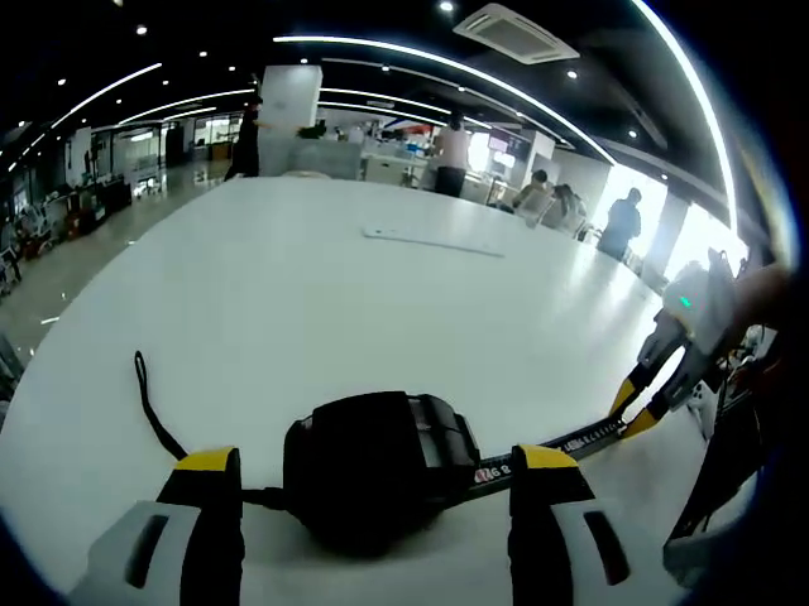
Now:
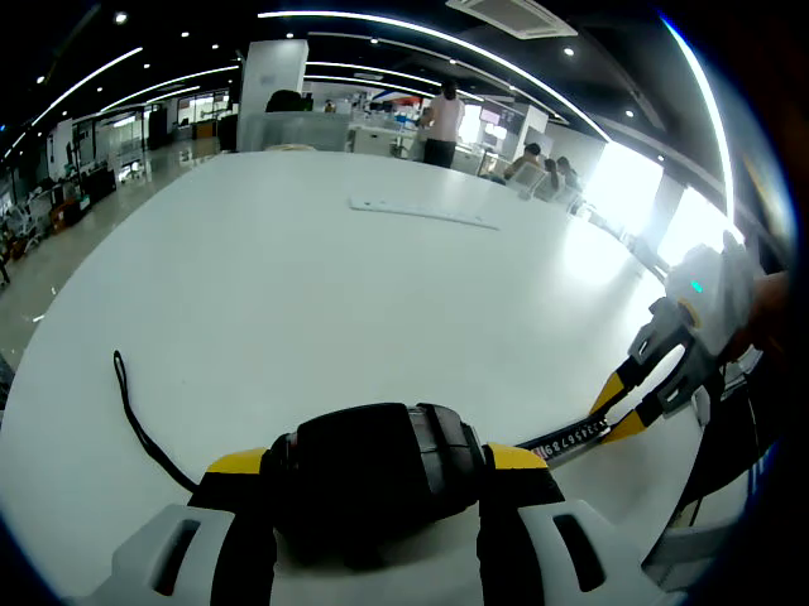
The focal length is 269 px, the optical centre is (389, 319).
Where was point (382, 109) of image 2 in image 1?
[393, 137]
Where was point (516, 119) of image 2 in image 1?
[523, 146]
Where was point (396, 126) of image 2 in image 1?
[407, 155]
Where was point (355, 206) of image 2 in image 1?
[367, 234]
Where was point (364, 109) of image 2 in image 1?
[376, 137]
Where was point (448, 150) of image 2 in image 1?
[457, 179]
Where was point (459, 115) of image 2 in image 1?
[467, 145]
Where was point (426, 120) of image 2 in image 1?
[436, 149]
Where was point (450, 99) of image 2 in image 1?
[457, 129]
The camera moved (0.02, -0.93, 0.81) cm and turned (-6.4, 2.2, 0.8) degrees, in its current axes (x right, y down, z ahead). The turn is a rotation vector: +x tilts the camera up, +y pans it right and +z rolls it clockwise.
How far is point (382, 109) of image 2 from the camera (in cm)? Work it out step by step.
Same point in image 1: (393, 137)
Lens distortion: too large to triangulate
Depth by eye: about 420.0 cm
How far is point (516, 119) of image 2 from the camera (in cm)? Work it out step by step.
Same point in image 1: (523, 146)
Lens distortion: too large to triangulate
Depth by eye: about 255.7 cm
